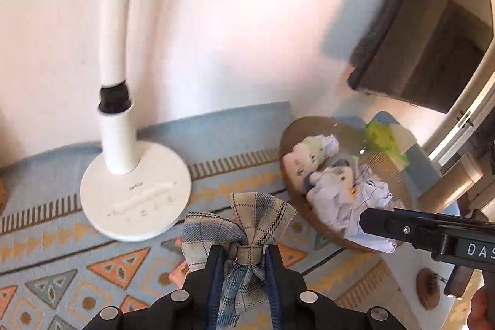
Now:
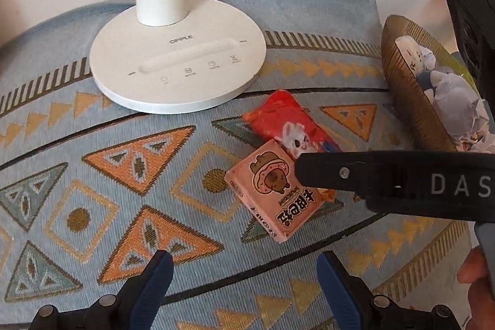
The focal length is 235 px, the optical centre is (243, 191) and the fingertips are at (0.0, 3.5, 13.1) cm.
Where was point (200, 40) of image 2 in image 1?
[148, 186]
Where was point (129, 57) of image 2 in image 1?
[105, 200]
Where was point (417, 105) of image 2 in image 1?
[303, 203]
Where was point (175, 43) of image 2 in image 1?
[132, 190]
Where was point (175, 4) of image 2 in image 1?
[129, 158]
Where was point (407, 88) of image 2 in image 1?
[295, 192]
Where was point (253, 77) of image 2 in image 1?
[184, 209]
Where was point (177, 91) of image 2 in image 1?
[137, 226]
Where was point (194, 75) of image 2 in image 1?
[146, 214]
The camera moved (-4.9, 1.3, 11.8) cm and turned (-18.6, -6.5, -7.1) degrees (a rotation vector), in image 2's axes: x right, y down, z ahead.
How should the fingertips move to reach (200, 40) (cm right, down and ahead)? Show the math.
Match in image 1: (148, 186)
Lens distortion: too large to triangulate
Depth by eye ≈ 16.8 cm
Right of the camera ≈ -3.7 cm
Down from the camera ≈ -13.0 cm
From the fingertips = (right, down, depth) - fingertips = (-3.7, -13.0, 16.8) - (0.0, 3.5, 13.1) = (-3.7, -16.5, 3.7) cm
If I closed now, would that point be between the fingertips? no
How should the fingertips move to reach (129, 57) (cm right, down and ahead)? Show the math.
Match in image 1: (105, 200)
Lens distortion: too large to triangulate
Depth by eye ≈ 14.8 cm
Right of the camera ≈ -9.1 cm
Down from the camera ≈ -10.7 cm
From the fingertips = (right, down, depth) - fingertips = (-9.1, -10.7, 14.8) - (0.0, 3.5, 13.1) = (-9.1, -14.2, 1.7) cm
If I closed now, would that point be between the fingertips? no
